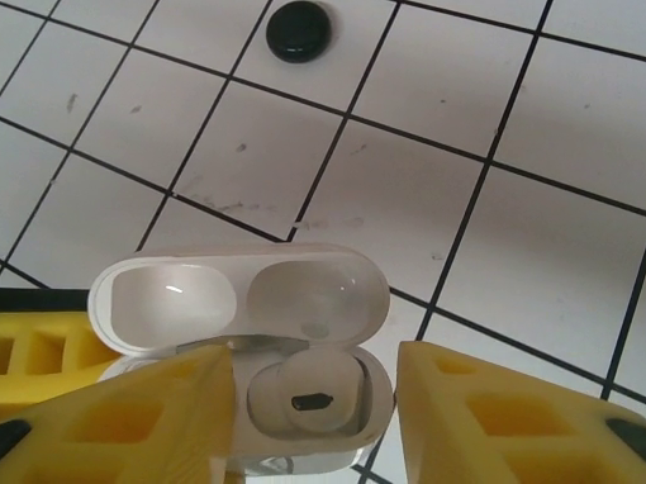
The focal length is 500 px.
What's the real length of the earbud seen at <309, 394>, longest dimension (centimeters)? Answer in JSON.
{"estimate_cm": 2.2}
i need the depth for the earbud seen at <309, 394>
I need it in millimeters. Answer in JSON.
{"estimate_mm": 96}
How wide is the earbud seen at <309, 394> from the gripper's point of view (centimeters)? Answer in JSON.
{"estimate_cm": 1.5}
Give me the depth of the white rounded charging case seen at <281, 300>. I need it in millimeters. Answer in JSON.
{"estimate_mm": 106}
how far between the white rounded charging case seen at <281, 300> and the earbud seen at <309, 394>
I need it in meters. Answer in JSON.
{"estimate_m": 0.020}
